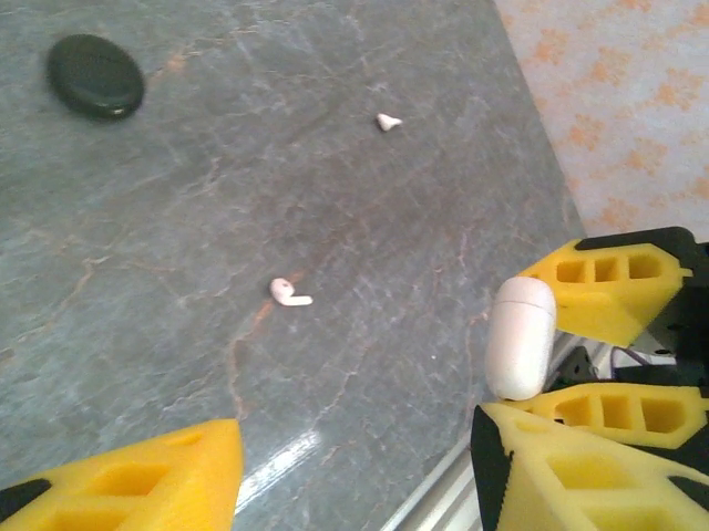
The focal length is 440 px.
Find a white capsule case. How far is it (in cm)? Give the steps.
Pixel: (523, 315)
Opposite edges: (513, 400), (528, 278)
Size in pixels = sqrt((528 - 513)^2 + (400 - 278)^2) = 123 px
Real size ≈ 4.3 cm
Distance = focal length * real size / size in pixels = 440 * 4.3 / 123 = 15.4 cm
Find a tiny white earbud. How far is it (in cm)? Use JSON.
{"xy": [384, 121], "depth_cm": 41.0}
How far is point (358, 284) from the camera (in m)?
0.35
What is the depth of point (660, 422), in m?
0.14
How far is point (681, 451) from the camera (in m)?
0.12
